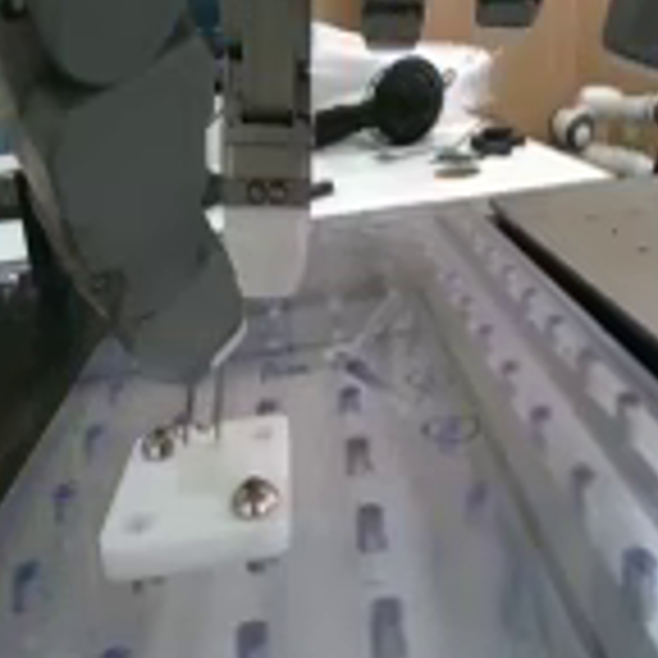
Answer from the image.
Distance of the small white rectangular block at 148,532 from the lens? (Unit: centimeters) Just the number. 13.9
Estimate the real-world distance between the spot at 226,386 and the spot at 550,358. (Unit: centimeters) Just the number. 10.4
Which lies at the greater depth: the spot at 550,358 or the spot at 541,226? spot at 541,226
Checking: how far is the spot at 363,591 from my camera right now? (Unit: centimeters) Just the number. 12.7
